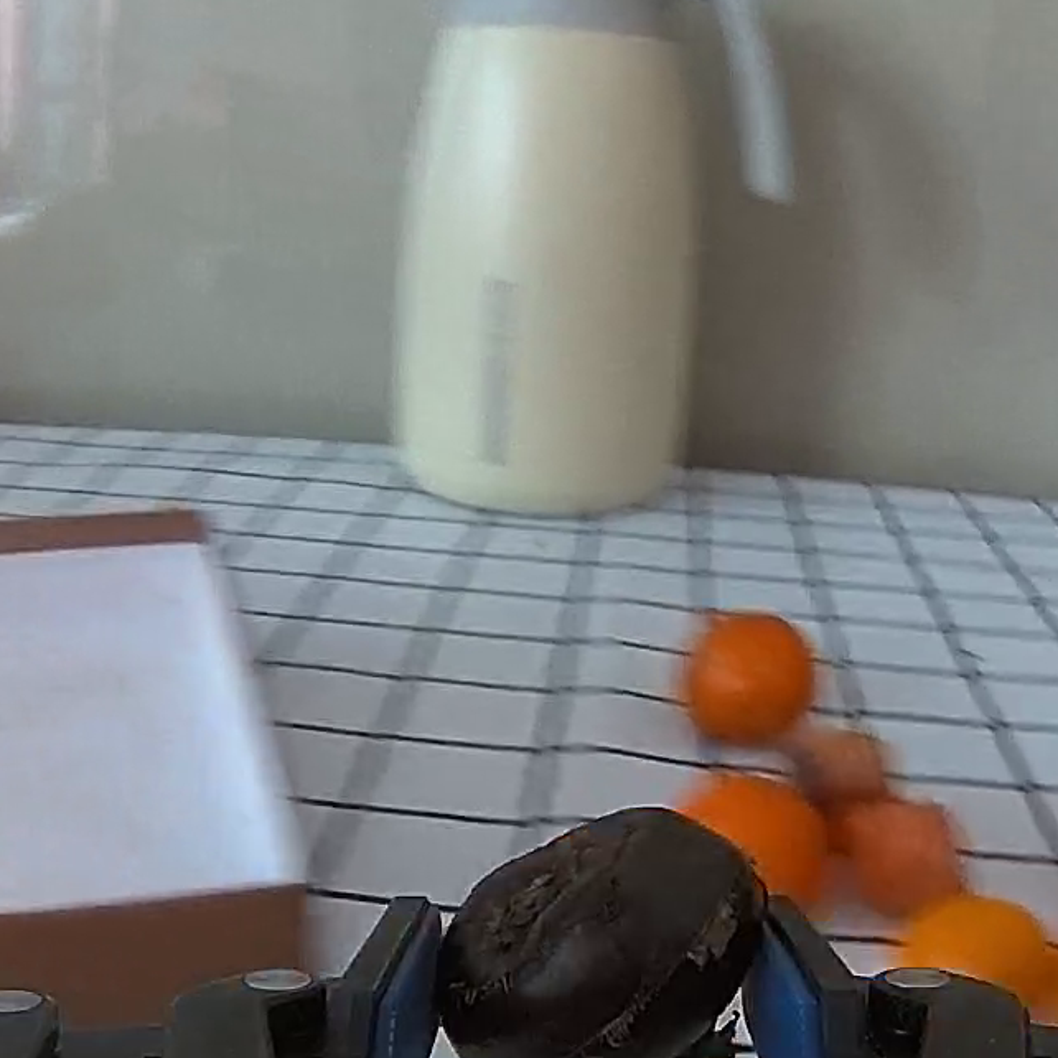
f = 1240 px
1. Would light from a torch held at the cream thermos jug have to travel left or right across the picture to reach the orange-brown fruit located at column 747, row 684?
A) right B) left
A) right
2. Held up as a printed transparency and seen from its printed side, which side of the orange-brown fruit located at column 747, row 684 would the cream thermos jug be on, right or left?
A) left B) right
A) left
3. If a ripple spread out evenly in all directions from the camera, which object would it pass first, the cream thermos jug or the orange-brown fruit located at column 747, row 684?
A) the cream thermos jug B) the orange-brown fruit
B) the orange-brown fruit
